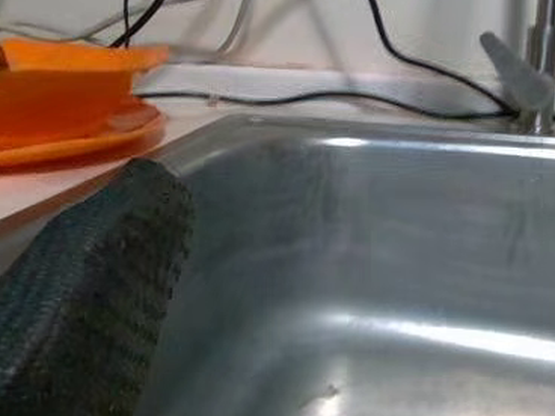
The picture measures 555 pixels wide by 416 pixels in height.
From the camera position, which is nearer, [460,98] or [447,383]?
[447,383]

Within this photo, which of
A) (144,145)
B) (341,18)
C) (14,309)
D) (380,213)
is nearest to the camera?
(14,309)

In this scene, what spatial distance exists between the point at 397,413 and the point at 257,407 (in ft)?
0.34

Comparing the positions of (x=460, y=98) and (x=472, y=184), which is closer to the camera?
(x=472, y=184)

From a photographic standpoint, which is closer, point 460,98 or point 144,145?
point 144,145

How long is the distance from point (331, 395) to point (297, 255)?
0.11 meters

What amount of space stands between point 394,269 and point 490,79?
201 millimetres

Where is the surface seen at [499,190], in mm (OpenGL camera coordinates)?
(180, 13, -477)

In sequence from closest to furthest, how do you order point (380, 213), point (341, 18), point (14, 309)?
1. point (14, 309)
2. point (380, 213)
3. point (341, 18)

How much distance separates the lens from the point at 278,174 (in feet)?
1.60

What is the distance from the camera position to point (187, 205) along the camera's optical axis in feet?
0.34

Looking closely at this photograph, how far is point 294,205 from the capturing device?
50.1cm

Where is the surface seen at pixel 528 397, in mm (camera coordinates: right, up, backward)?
(192, -145, -462)

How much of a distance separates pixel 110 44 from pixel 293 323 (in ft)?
1.10

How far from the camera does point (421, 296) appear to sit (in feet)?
1.69

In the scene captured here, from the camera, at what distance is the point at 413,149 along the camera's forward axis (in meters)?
0.49

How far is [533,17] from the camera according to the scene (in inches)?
20.35

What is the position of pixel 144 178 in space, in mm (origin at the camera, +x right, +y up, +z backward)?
(-20, 5, -94)

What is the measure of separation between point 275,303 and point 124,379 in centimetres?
43.7

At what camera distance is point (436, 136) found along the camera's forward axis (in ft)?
1.61

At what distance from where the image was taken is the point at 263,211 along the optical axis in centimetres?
48.7

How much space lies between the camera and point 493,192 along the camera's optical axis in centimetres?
47.9

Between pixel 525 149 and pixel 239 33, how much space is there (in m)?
0.30
